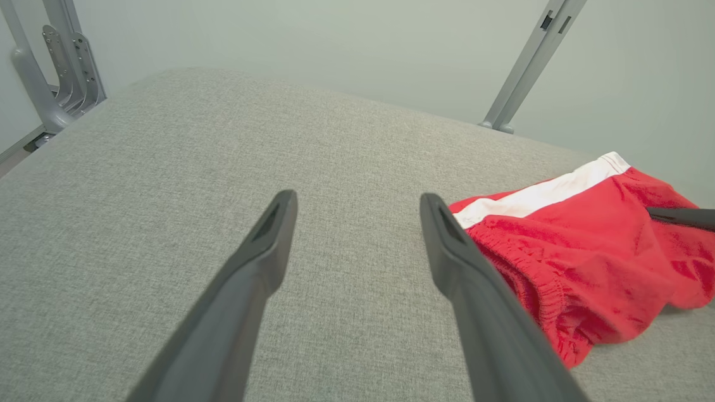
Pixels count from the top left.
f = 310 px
less depth (the surface at (391, 270) vs the surface at (349, 67)): surface at (391, 270)
distance camera to the surface at (114, 268) (metres): 0.18
the surface at (314, 228) depth (metres): 0.24
